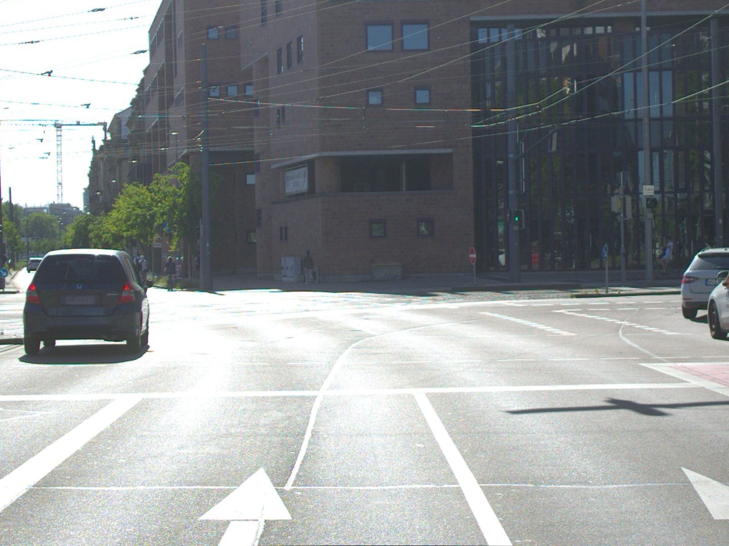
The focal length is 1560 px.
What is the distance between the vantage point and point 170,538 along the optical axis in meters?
8.15

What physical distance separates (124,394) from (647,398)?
531 cm

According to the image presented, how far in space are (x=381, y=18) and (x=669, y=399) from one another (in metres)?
64.9

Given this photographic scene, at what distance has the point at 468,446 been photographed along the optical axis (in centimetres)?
1184

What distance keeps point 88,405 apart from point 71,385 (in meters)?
2.12

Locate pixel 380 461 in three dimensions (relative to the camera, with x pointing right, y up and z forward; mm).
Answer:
(113, -1327, 11075)

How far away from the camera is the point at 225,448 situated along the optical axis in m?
11.7

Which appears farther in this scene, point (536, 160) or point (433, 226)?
point (433, 226)

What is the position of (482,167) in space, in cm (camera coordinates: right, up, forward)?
(597, 531, 7862)

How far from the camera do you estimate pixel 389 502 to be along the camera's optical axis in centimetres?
925

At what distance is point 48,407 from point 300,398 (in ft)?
8.15

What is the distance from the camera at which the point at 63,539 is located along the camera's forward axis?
8.08 metres

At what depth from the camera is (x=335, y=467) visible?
10855 mm

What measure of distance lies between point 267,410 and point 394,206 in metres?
64.5

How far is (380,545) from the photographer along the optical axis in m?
8.05

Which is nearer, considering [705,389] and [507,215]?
[705,389]

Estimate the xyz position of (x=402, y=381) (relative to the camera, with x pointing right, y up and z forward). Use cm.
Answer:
(43, -121, 1745)

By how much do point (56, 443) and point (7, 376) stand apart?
642cm

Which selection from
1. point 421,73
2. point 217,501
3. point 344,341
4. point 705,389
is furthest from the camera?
point 421,73

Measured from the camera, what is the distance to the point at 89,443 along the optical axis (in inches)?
474

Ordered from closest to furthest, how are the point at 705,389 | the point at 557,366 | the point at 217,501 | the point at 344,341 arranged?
the point at 217,501
the point at 705,389
the point at 557,366
the point at 344,341

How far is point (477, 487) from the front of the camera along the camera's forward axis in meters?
9.84

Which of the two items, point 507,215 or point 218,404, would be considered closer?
point 218,404
